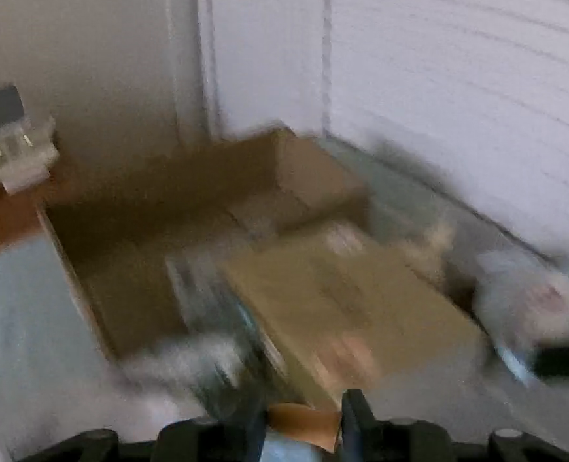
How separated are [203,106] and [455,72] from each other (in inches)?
28.04

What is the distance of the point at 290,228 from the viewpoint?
32.3 cm

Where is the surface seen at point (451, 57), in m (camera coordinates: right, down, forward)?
(0.154, -0.166, 0.422)

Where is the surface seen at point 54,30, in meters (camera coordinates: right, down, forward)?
(-0.437, -0.391, 0.803)

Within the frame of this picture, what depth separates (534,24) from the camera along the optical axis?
333 mm

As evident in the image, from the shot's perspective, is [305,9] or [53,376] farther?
[305,9]

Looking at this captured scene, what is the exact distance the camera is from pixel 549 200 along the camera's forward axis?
0.38 m

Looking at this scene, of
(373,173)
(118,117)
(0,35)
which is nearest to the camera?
(373,173)

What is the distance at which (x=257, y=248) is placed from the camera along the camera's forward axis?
1.002 feet

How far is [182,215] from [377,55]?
27.3 cm

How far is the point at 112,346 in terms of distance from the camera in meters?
0.29

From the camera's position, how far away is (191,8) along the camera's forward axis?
0.91 m

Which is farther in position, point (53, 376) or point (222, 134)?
point (222, 134)

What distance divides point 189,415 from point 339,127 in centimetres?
45.0

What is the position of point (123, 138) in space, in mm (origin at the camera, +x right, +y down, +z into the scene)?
(-344, -202, 995)

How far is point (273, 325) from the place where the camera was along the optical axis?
0.816ft

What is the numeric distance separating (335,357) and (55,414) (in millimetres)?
184

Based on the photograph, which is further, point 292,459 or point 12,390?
point 12,390

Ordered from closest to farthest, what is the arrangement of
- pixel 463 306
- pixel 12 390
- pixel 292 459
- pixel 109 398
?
1. pixel 292 459
2. pixel 109 398
3. pixel 12 390
4. pixel 463 306

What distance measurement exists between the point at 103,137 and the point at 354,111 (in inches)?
23.95

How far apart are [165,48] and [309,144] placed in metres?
0.68

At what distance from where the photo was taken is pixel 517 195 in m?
0.41

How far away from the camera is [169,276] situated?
0.944 ft
